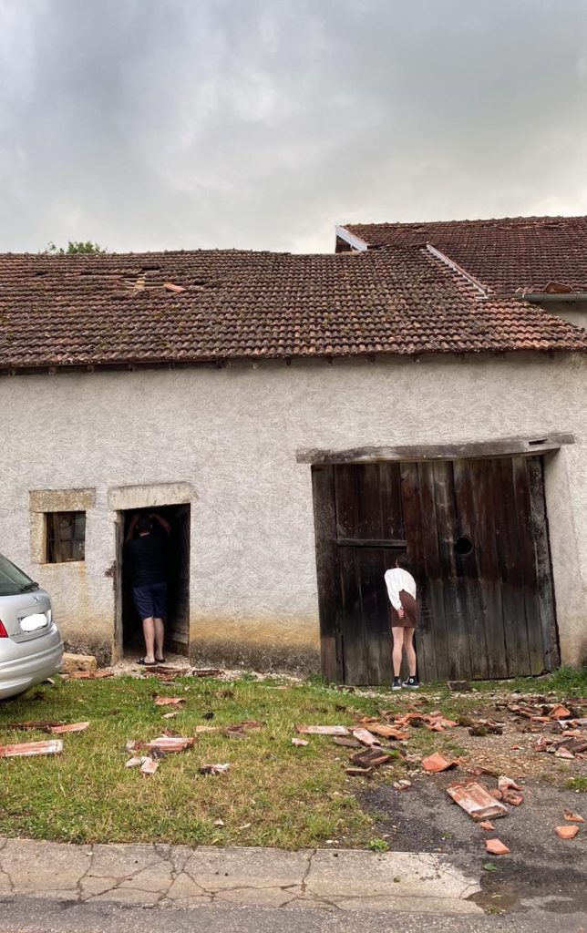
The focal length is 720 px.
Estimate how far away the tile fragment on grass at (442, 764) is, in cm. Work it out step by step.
Edge pixels: (422, 770), (457, 759)
True size ≈ 25.0 cm
Size in pixels = √((457 - 422)² + (770 - 759)²) = 37 px
Distance from the camera = focal length · true size / size in pixels = 720 · 25.0 / 37 = 486.5 cm
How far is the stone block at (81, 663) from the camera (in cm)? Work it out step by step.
Edge pixels: (62, 662), (97, 666)
True size ≈ 38.2 cm
Size in pixels = √((97 - 62)² + (666 - 662)²) = 35 px
Distance from the camera = focal length · true size / size in pixels = 720 · 38.2 / 35 = 785.8 cm
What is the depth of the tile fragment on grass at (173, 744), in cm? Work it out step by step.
Edge pixels: (147, 744), (194, 744)
True size ≈ 33.1 cm
Size in pixels = 194 - 147 = 47 px
Distance from the camera = focal length · true size / size in pixels = 720 · 33.1 / 47 = 507.1 cm
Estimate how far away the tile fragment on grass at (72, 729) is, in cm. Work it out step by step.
Edge pixels: (49, 731), (89, 725)
True size ≈ 30.5 cm
Size in pixels = √((89 - 49)² + (731 - 725)²) = 40 px
Distance from the camera = focal length · true size / size in pixels = 720 · 30.5 / 40 = 549.0 cm
